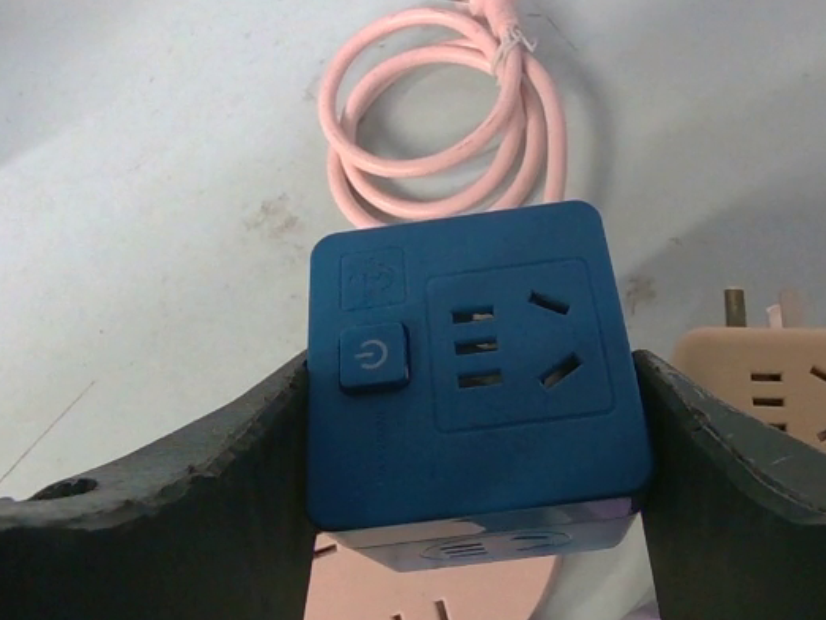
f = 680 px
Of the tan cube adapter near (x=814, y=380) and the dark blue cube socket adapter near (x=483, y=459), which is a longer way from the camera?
tan cube adapter
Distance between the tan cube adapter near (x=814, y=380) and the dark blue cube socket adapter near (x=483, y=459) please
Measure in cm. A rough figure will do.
10
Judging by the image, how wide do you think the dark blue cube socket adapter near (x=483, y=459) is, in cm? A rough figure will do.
6
